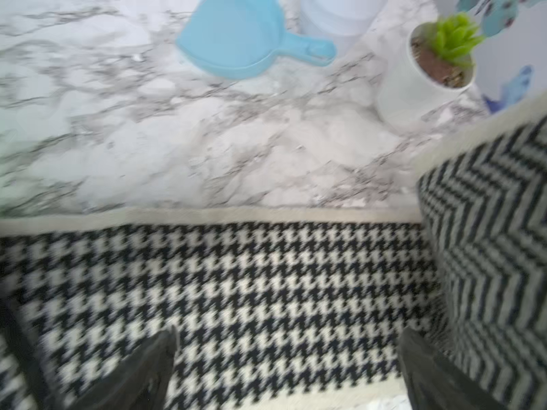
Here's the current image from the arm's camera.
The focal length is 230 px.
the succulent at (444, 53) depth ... 253 mm
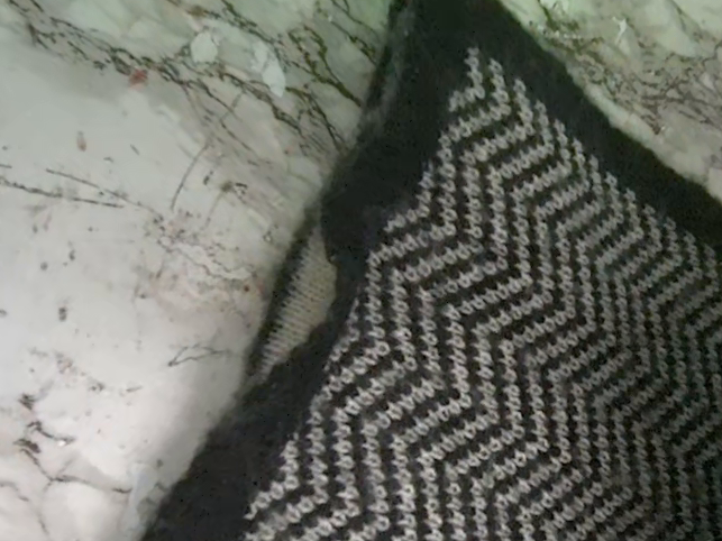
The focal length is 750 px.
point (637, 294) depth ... 251 mm
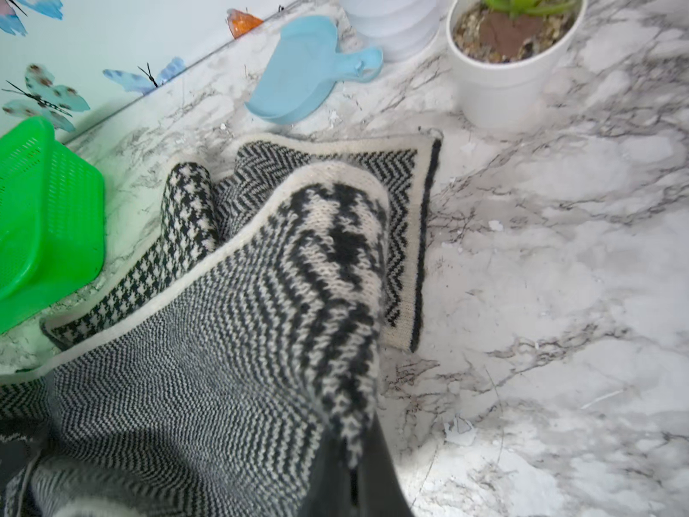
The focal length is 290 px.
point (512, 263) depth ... 253 mm
